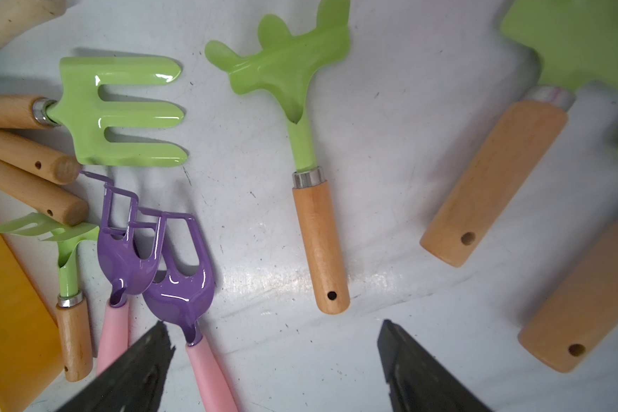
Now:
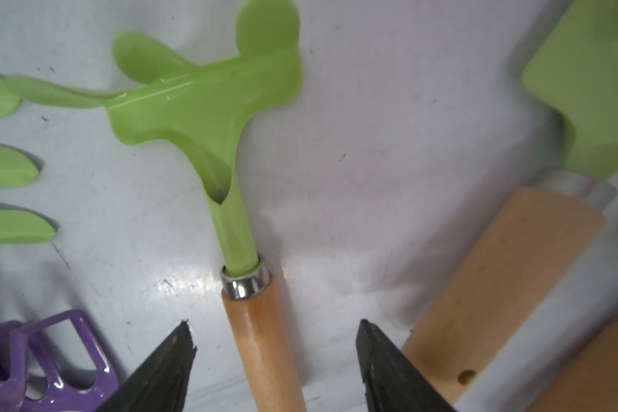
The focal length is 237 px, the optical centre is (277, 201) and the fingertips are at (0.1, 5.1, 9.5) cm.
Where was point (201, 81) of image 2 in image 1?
[286, 51]
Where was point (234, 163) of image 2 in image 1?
[305, 100]
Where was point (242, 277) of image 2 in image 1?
[307, 171]
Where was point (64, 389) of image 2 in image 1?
[176, 275]
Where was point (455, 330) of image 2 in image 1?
[459, 206]
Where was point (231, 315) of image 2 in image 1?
[297, 201]
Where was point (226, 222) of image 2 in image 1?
[298, 136]
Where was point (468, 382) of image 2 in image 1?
[470, 243]
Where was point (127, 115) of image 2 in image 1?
[241, 76]
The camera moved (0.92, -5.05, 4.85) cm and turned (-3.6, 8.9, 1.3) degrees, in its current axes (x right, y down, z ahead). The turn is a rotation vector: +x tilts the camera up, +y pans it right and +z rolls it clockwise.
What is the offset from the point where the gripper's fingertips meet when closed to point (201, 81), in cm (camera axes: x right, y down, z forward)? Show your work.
Match in image 1: (286, 51)
Lens distortion: small, but non-square pixels can throw off triangulation
Estimated depth ≈ 7.7 cm
Right of the camera ≈ -2.5 cm
Down from the camera ≈ -3.7 cm
From the fingertips = (right, down, depth) - fingertips = (-2.5, -3.7, 7.7) - (0.1, 5.1, 9.5) = (-2.6, -8.8, -1.8) cm
Between the fingers? no
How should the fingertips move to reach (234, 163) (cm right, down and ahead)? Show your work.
Match in image 1: (305, 100)
Lens distortion: small, but non-square pixels can throw off triangulation
Estimated depth ≈ 8.7 cm
Right of the camera = (x - centre x) · depth / focal length = (234 - 277) · 8.7 / 237 = -1.6 cm
Down from the camera = (y - centre y) · depth / focal length = (163 - 201) · 8.7 / 237 = -1.4 cm
From the fingertips = (right, down, depth) - fingertips = (-1.6, -1.4, 8.7) - (0.1, 5.1, 9.5) = (-1.7, -6.5, -0.8) cm
Between the fingers? no
